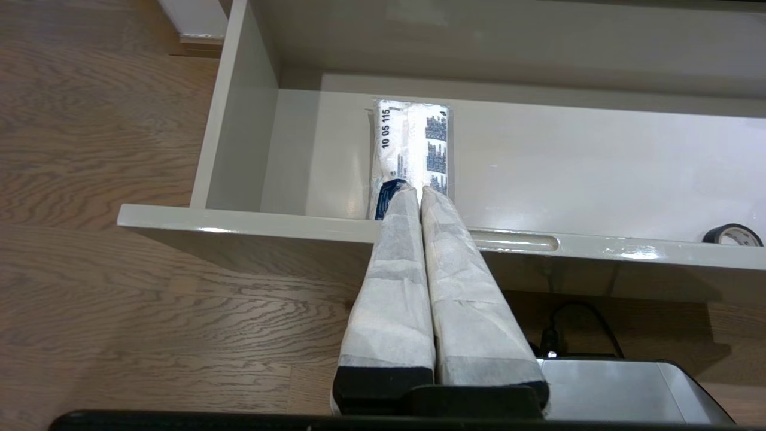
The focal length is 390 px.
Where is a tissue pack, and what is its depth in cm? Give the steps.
Position in the image: (410, 149)
Edge pixels: (373, 159), (447, 163)
Apparent size = √((447 − 373)² + (163 − 159)²) = 74 px
True size ≈ 9.7 cm
Distance = focal length × true size / apparent size = 390 × 9.7 / 74 = 51.1 cm
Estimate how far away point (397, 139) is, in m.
0.514
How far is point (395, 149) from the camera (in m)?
0.508
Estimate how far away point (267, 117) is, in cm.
53.1
